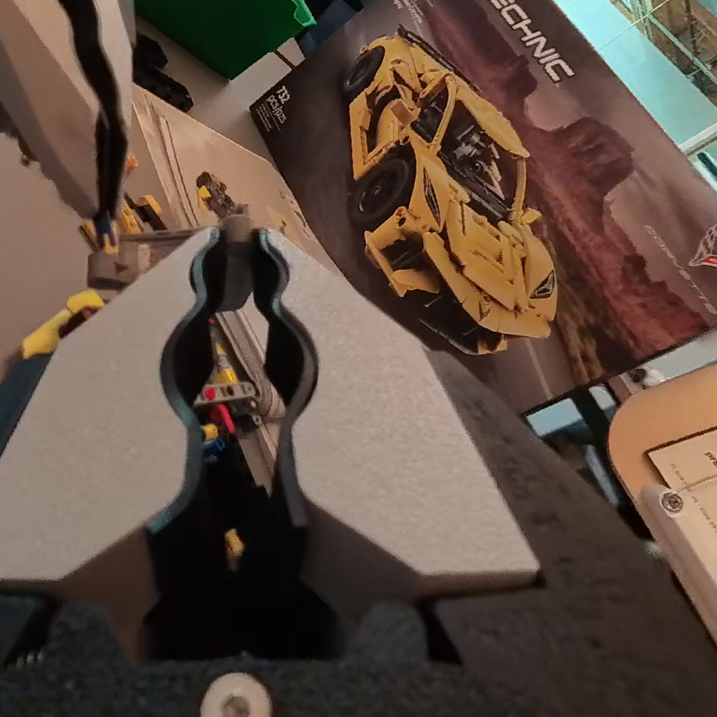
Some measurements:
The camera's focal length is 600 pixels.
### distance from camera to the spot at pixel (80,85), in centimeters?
13.1 cm

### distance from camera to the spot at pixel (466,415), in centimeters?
8.9 cm

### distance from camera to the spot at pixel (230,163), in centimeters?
47.6 cm

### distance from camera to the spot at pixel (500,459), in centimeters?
8.4 cm

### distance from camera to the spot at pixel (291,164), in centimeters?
56.3 cm

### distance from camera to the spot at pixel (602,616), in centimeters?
6.9 cm

